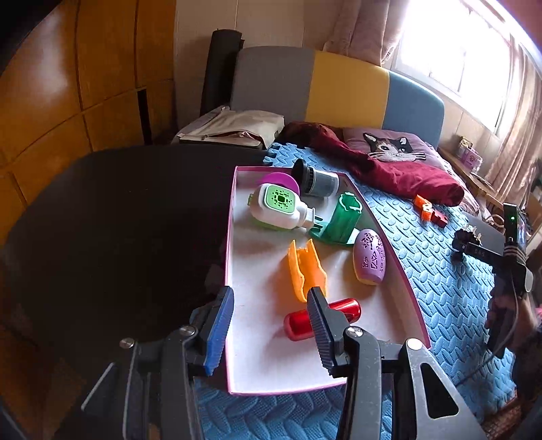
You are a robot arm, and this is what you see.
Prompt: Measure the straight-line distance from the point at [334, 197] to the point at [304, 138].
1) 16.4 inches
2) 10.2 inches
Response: 1

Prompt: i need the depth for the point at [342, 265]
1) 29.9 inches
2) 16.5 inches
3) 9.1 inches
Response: 3

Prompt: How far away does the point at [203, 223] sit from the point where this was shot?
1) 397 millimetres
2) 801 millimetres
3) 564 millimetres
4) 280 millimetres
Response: 4

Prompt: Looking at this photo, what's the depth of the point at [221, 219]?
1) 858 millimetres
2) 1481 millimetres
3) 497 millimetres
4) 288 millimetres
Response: 4

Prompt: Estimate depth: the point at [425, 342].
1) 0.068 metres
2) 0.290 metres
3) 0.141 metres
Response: 3

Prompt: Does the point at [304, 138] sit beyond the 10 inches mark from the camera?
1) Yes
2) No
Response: 1

